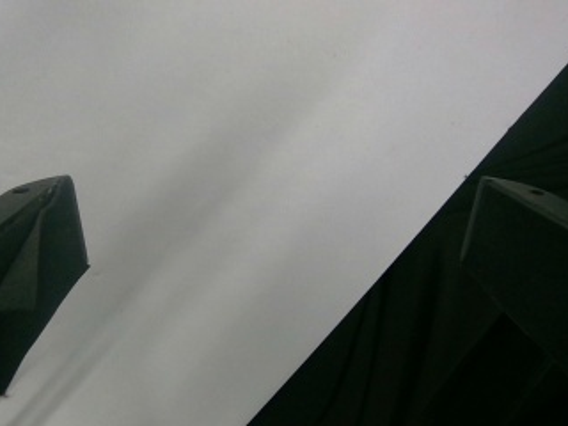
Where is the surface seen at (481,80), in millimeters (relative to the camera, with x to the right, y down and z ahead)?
(105, -71, 213)

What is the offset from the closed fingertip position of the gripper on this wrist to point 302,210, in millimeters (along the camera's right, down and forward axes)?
(12, 3, 87)

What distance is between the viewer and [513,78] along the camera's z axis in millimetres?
219

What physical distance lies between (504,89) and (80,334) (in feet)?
0.83

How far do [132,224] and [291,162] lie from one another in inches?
3.17

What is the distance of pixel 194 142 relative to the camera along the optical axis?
0.566 ft

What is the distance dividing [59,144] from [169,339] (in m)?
0.10

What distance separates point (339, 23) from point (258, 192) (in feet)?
0.29

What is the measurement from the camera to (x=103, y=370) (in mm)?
177

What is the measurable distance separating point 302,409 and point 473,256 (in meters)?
0.22

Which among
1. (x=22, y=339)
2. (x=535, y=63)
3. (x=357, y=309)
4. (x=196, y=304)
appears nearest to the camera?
(x=22, y=339)

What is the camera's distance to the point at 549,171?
29.0 centimetres

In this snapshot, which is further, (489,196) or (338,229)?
(338,229)

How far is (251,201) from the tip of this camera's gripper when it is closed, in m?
0.08

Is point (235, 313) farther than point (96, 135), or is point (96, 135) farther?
point (235, 313)

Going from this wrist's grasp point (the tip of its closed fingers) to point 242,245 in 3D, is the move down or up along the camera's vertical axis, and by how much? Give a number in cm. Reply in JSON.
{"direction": "down", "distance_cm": 2.1}

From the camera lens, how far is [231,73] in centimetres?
17.2

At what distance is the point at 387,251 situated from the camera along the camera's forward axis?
8.38 inches

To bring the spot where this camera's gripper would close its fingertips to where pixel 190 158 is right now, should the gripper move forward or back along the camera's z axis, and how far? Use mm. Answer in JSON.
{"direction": "forward", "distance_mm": 65}

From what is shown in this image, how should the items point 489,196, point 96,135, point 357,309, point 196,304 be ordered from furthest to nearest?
point 357,309 > point 196,304 > point 96,135 > point 489,196

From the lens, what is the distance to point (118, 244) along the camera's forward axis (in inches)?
6.68

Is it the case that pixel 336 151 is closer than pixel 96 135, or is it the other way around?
pixel 96 135

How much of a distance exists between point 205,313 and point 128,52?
12.4 cm

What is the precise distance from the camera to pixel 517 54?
217mm

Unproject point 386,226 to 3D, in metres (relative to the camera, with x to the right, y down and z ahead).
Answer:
(0.054, 0.007, 0.210)

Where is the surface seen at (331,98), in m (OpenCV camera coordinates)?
(0.022, -0.056, 0.189)

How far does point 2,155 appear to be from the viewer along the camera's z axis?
0.15 m
